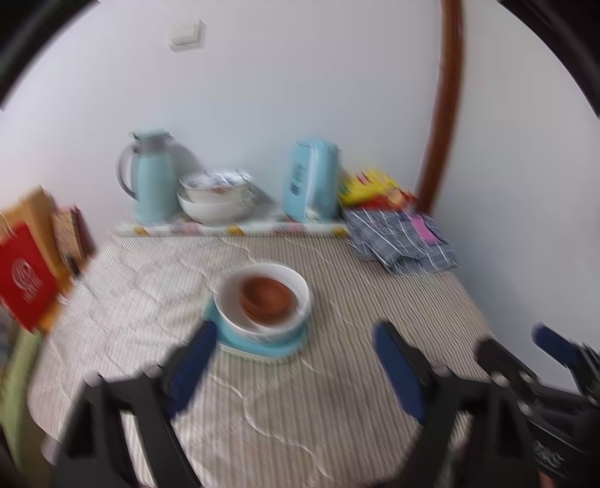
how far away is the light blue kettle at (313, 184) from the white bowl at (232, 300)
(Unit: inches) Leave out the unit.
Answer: 11.8
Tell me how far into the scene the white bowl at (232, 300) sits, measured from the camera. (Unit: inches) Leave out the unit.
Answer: 11.7
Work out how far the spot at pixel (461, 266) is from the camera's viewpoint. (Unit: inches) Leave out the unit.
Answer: 23.1
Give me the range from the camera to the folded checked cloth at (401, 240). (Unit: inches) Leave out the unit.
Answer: 20.1
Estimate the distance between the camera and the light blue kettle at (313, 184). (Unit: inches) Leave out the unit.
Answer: 18.4
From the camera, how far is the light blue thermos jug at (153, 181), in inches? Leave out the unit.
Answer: 18.2
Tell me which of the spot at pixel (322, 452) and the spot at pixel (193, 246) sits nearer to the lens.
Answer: spot at pixel (322, 452)
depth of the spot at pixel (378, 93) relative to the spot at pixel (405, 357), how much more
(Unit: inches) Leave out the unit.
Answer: 17.2
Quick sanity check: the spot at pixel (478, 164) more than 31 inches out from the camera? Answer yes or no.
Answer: No
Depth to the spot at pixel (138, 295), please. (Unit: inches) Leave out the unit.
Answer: 13.6
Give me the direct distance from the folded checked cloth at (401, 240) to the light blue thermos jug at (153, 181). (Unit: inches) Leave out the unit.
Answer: 24.5
